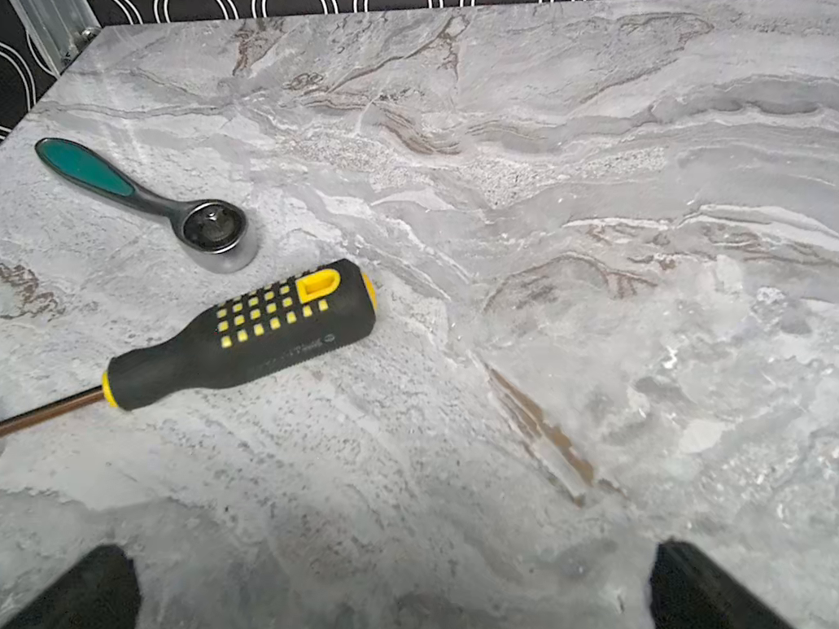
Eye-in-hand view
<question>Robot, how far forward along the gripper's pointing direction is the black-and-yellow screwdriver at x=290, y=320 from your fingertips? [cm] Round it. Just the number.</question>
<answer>10</answer>
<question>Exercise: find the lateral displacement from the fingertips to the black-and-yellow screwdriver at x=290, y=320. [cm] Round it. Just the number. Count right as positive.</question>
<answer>-4</answer>
